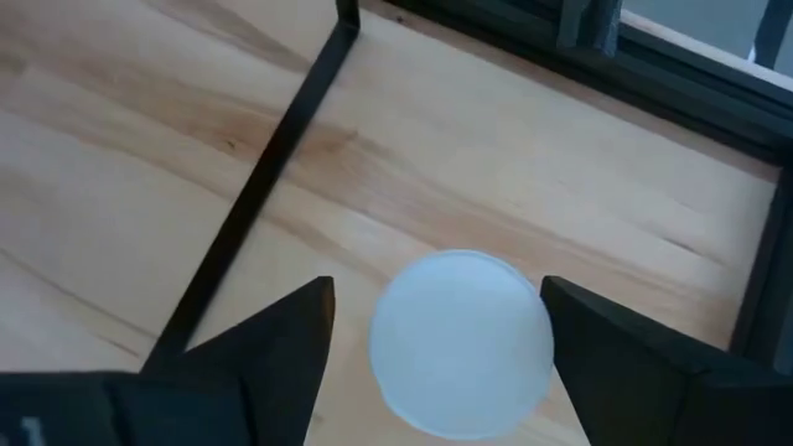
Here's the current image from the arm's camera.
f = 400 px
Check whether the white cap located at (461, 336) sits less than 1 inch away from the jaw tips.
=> yes
